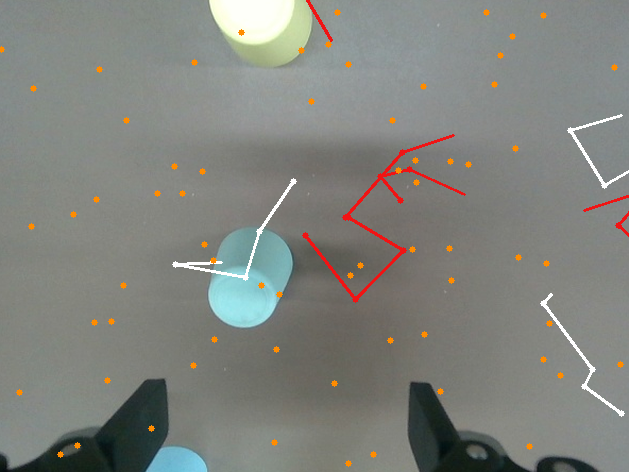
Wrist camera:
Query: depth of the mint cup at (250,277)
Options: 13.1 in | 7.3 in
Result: 13.1 in
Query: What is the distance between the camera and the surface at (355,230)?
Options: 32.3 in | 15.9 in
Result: 15.9 in
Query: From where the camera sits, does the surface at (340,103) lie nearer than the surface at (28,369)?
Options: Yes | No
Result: Yes
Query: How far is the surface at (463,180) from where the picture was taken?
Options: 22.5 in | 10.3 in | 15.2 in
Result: 15.2 in
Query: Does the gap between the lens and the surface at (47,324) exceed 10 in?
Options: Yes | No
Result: Yes
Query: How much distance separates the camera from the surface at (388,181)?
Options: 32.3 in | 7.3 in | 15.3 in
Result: 15.3 in
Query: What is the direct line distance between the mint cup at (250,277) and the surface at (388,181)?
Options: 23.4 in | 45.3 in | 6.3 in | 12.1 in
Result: 6.3 in
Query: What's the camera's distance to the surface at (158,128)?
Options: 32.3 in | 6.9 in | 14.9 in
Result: 14.9 in
